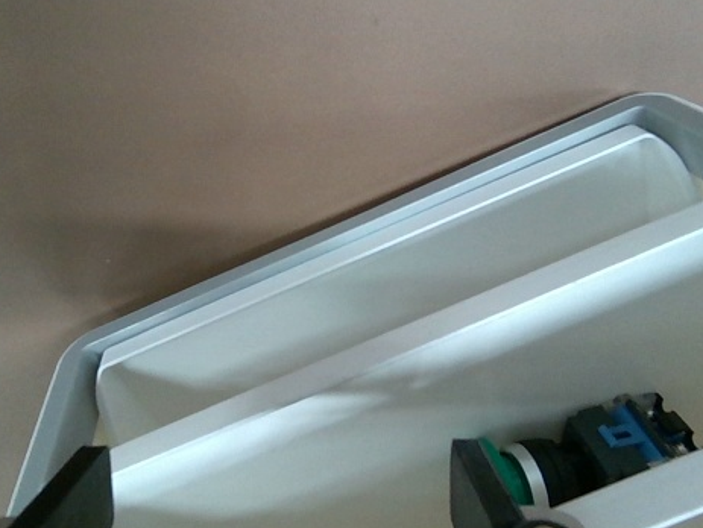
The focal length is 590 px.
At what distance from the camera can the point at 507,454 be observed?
211 millimetres

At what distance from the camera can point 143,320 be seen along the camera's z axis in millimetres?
259

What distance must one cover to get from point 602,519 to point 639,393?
8.6cm

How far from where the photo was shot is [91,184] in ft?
0.771

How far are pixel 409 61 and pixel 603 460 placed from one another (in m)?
0.160

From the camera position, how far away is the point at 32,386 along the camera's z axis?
0.290 m

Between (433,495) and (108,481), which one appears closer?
(108,481)

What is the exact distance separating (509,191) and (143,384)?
0.577ft

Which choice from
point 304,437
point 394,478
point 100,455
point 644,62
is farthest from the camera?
point 644,62

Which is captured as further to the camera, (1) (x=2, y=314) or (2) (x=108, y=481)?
(1) (x=2, y=314)

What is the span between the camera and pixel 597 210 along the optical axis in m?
0.246

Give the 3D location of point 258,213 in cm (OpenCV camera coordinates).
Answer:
(-4.1, -2.2, 25.6)

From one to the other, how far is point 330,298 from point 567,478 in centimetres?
11.2

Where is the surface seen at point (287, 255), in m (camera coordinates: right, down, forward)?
(-0.028, -0.004, 0.254)

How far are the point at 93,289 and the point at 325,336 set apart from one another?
0.108 metres

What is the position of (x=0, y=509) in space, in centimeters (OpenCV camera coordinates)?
(-20.4, 14.3, 33.6)

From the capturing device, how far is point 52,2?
7.67 inches

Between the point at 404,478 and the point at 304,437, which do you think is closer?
the point at 304,437

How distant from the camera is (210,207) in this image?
9.85 inches

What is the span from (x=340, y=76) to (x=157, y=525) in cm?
18.0

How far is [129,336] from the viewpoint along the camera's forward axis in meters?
0.260

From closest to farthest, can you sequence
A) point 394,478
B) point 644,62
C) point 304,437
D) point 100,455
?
point 100,455, point 304,437, point 394,478, point 644,62

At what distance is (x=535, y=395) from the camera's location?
0.213 metres
